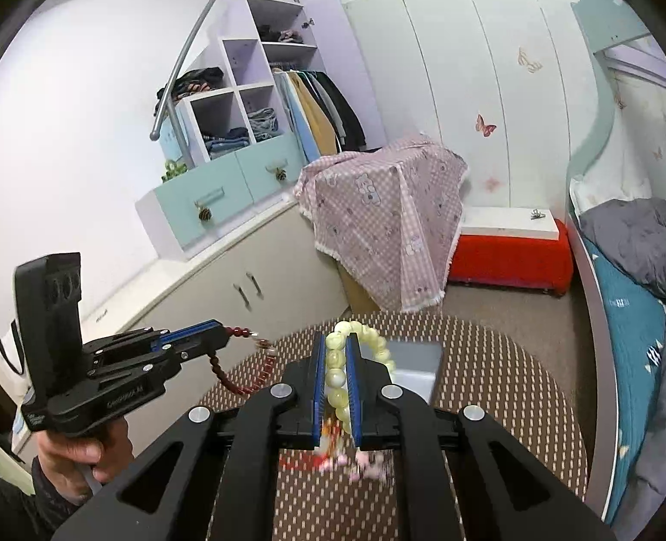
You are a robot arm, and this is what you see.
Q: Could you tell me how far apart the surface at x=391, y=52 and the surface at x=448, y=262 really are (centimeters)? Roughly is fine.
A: Roughly 125 cm.
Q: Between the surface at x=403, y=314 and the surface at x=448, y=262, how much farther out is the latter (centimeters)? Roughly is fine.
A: Roughly 84 cm.
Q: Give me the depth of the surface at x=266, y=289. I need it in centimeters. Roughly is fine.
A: Roughly 102 cm.
